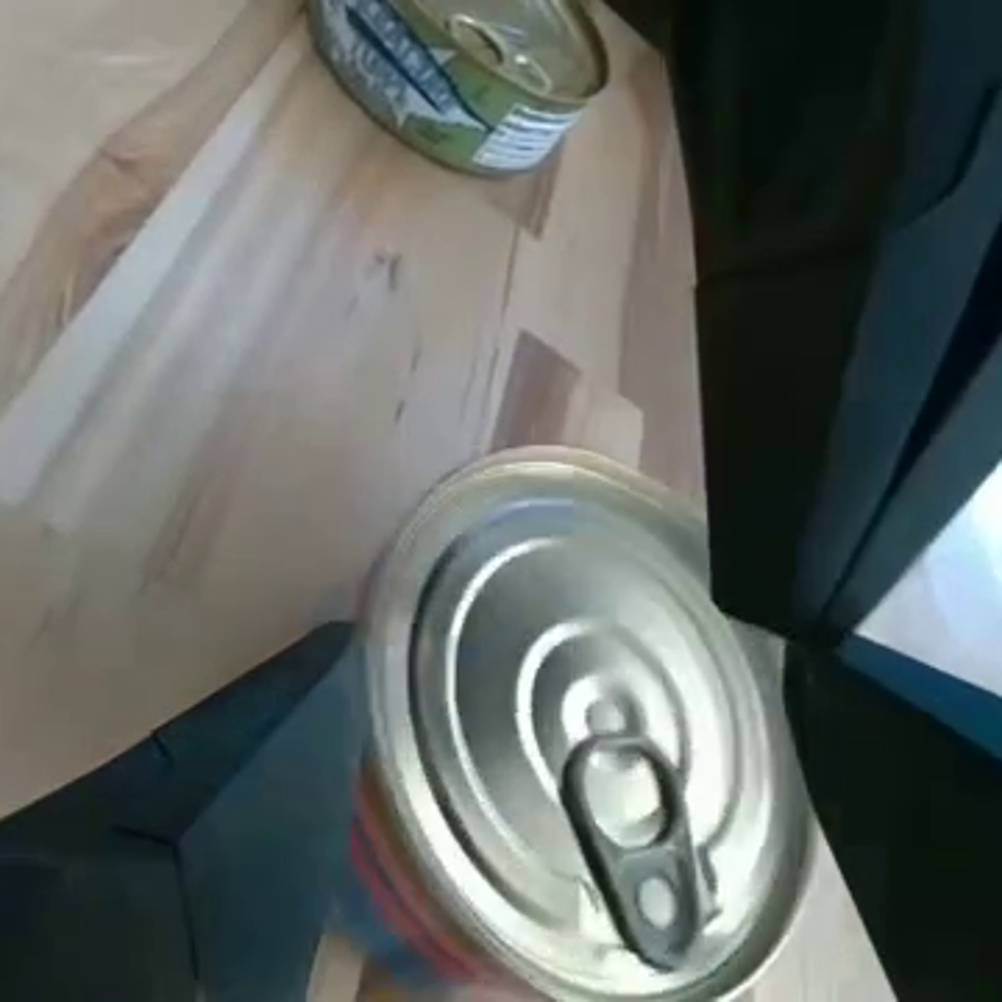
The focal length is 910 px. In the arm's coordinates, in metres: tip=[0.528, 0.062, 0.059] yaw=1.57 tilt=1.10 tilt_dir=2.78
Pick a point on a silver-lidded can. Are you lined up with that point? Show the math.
Silver-lidded can: pixel (530, 905)
Going straight down, the gripper lands at: (590, 657)
Offset right in the picture ≈ 0.006 m (measured in the arm's xy plane; from this camera angle, the point appears left of the landing spot)
Offset up in the picture ≈ -0.024 m
Picture right, in the arm's axes = (cos(yaw), sin(yaw)) = (cos(1.57), sin(1.57)) = (0.001, 1.000)
Picture up, in the arm's axes = (-sin(yaw), cos(yaw)) = (-1.000, 0.001)
Move = offset right · picture right + offset up · picture up = 0.006 · (0.001, 1.000) + (-0.024) · (-1.000, 0.001) = (0.024, 0.006) m
Target = tip + move = (0.528, 0.062) + (0.024, 0.006) = (0.552, 0.068) m
Distance to move = √(0.024² + 0.006²) = 0.025 m
Lined up (within 0.02 m)? 0.025 ≥ 0.02, so no
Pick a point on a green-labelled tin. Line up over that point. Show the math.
Green-labelled tin: pixel (474, 73)
Going straight down, the gripper lands at: (590, 657)
Offset right in the picture ≈ 0.000 m
Offset up in the picture ≈ 0.180 m
Picture right, in the arm's axes = (cos(yaw), sin(yaw)) = (cos(1.57), sin(1.57)) = (0.001, 1.000)
Picture up, in the arm's axes = (-sin(yaw), cos(yaw)) = (-1.000, 0.001)
Move = offset right · picture right + offset up · picture up = 0.000 · (0.001, 1.000) + 0.180 · (-1.000, 0.001) = (-0.180, 0.000) m
Target = tip + move = (0.528, 0.062) + (-0.180, 0.000) = (0.348, 0.062) m
Distance to move = √((-0.180)² + 0.000²) = 0.180 m
Lined up before the move (within 0.02 m)? 0.180 ≥ 0.02, so no
